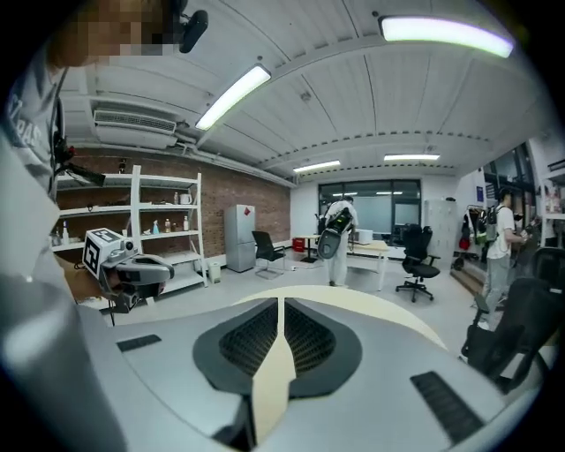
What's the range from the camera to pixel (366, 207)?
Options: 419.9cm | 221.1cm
419.9cm
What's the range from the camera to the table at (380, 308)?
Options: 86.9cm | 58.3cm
58.3cm
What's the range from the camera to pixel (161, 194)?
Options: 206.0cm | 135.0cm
206.0cm
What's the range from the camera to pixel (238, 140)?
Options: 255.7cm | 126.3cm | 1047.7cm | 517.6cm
255.7cm
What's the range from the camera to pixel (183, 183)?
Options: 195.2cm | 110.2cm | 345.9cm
195.2cm
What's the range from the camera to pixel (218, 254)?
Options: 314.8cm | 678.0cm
314.8cm
